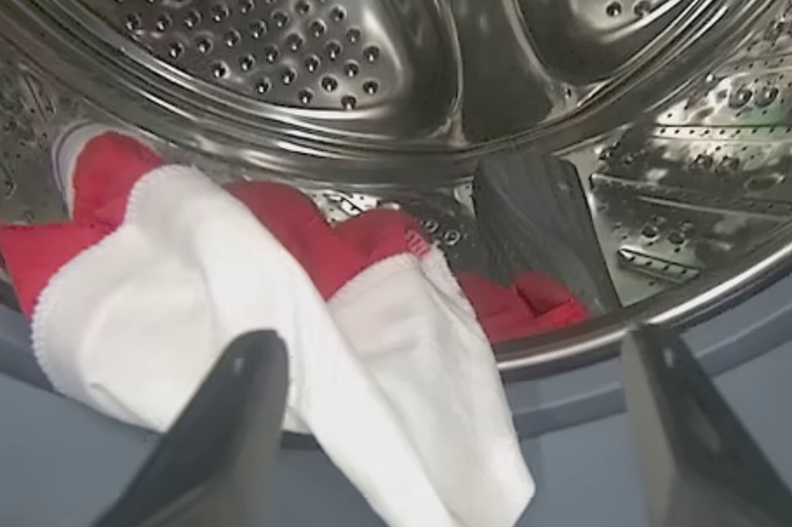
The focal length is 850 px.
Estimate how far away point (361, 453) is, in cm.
18.5
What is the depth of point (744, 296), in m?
0.217
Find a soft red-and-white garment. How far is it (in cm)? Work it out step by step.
Pixel: (185, 261)
Edge pixels: (71, 209), (518, 451)
Size in pixels = sqrt((518 - 71)^2 + (451 - 209)^2) = 508 px
True size: about 12.6 cm
Depth = focal length * true size / size in pixels = 850 * 12.6 / 508 = 21.1 cm
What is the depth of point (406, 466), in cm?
18.5
